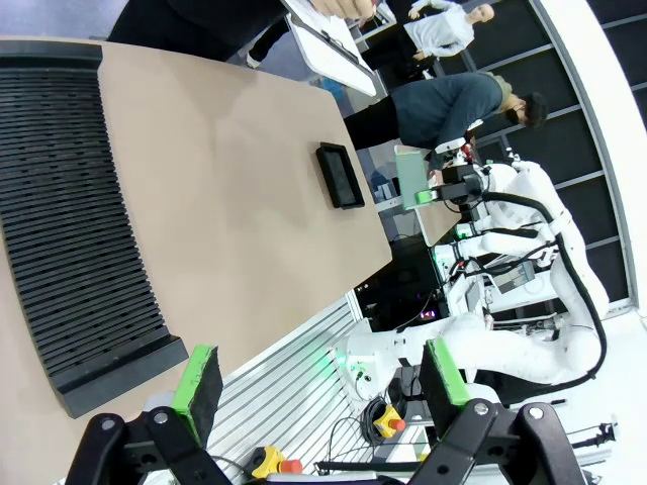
Query: Give the depth of the PCB at pixel (x=409, y=179) relative to the camera.
[A] 801 millimeters
[B] 434 millimeters
[C] 235 millimeters
Result: A
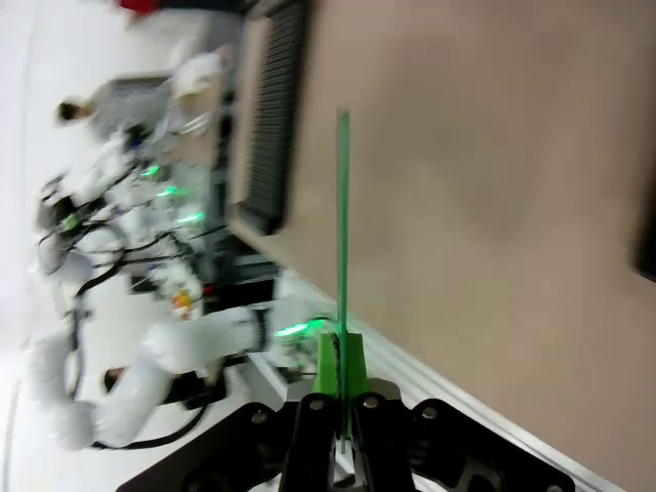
Query: Give the depth of the surface at (x=294, y=337) relative to the camera.
[A] 903 millimeters
[B] 1455 millimeters
Result: A
